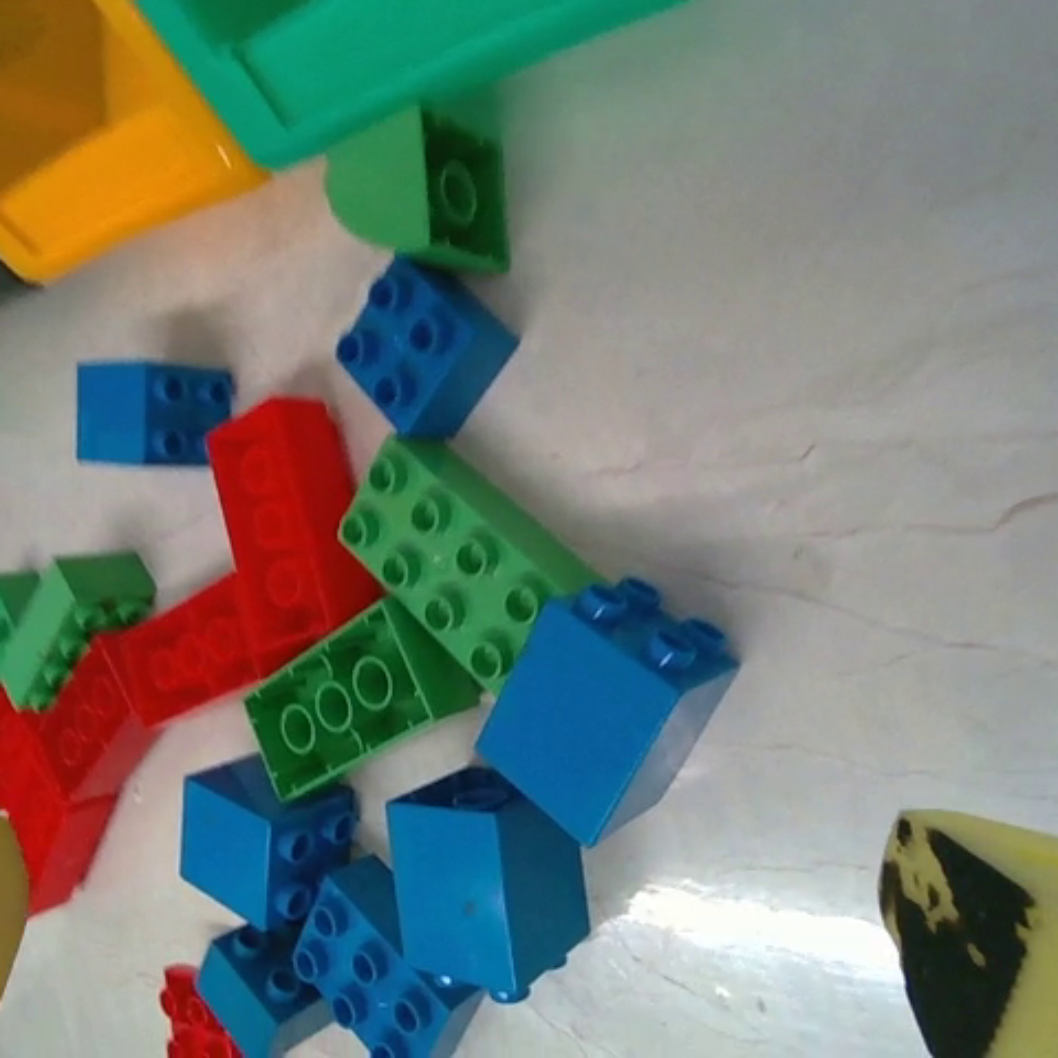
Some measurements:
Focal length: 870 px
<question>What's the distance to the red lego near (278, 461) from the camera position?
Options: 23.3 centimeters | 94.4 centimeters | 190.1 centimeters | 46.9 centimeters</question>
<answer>23.3 centimeters</answer>
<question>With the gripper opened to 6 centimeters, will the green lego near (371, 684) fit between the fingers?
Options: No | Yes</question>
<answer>Yes</answer>
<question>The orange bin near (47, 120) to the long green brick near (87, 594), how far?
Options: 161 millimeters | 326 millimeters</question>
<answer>161 millimeters</answer>
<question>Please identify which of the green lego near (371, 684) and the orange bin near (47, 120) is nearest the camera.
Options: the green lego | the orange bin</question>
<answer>the green lego</answer>
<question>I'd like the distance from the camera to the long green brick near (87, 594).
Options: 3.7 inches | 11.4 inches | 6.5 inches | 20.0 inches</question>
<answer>11.4 inches</answer>
